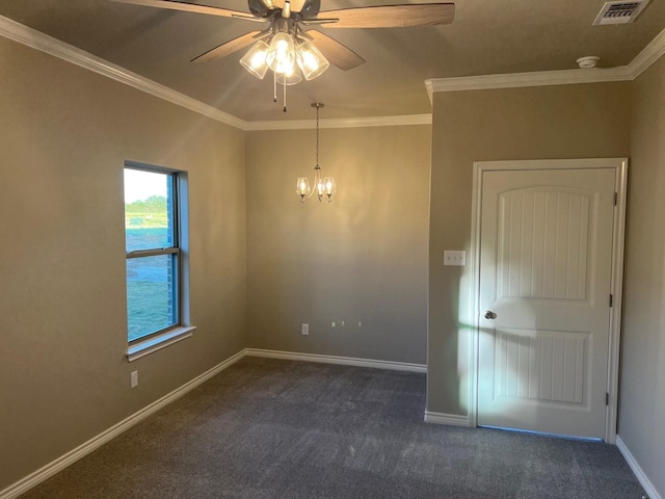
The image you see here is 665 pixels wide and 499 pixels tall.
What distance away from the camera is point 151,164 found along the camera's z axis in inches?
138

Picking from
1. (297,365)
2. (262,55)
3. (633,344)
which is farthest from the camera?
(297,365)

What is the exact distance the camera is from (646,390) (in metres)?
2.65

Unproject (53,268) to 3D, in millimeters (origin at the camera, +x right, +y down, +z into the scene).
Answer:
(-1687, 116, 2703)

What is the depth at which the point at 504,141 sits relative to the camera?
10.6ft

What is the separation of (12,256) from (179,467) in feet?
5.21

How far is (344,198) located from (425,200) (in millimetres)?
840

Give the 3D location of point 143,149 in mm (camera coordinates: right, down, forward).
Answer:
(-1442, -767, 3418)

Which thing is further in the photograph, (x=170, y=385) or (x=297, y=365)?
(x=297, y=365)

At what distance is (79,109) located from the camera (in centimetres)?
285

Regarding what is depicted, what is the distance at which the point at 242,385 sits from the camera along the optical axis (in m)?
4.19

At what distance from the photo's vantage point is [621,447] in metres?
3.01

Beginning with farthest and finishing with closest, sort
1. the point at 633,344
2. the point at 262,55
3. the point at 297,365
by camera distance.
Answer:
the point at 297,365 → the point at 633,344 → the point at 262,55

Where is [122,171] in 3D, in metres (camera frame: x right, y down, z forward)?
(-1.51, -0.56, 3.21)

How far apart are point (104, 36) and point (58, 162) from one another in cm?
79

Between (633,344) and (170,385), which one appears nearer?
(633,344)

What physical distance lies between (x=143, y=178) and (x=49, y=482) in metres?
2.18

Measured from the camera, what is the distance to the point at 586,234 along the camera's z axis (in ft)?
10.2

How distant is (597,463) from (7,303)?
3679 mm

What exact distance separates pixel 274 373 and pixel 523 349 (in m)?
2.40

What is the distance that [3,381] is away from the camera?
2.43 metres

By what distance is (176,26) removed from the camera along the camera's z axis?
7.95 feet

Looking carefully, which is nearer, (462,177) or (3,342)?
(3,342)
